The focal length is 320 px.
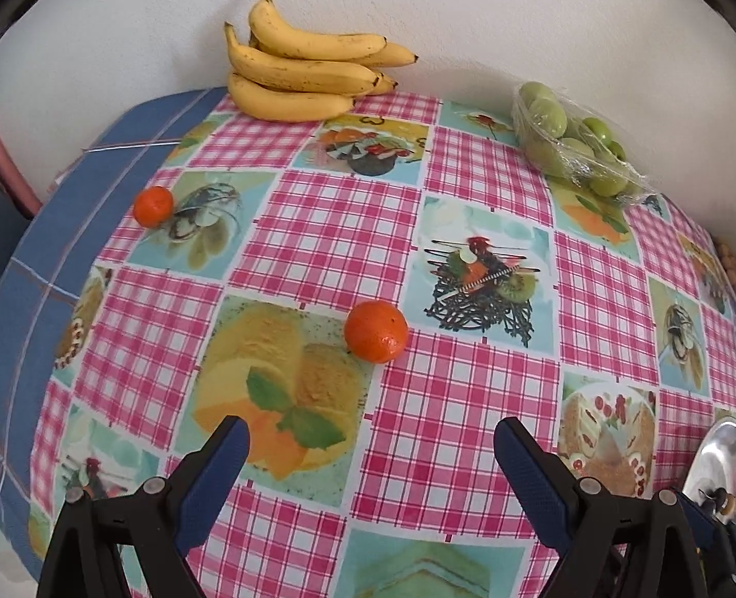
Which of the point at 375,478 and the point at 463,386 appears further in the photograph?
the point at 463,386

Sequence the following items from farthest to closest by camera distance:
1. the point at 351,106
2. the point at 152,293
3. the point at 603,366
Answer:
the point at 351,106, the point at 152,293, the point at 603,366

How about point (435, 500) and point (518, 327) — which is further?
point (518, 327)

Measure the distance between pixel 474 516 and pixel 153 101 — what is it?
0.716m

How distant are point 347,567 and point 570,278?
267 mm

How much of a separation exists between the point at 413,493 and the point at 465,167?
277 mm

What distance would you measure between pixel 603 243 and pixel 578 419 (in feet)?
0.588

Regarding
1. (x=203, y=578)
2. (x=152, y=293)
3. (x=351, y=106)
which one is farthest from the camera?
(x=351, y=106)

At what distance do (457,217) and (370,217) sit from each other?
0.233 ft

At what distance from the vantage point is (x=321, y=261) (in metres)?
0.226

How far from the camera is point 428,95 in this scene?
35.2 centimetres

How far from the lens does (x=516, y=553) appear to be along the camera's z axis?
133 millimetres

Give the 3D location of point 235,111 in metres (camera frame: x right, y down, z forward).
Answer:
(-0.171, -0.250, 0.337)

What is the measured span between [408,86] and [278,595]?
0.519 metres

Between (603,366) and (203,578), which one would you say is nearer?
(203,578)

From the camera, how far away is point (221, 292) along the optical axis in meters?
0.212

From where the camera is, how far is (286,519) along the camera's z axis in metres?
0.146

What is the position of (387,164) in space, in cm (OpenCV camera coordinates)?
(1.8, -12.5, 27.4)

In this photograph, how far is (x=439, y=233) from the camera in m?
0.239

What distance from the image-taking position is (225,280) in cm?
21.7

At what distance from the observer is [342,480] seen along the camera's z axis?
159mm

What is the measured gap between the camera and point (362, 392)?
184 millimetres

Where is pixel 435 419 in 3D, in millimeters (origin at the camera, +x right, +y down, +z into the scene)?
(40, 72, 177)
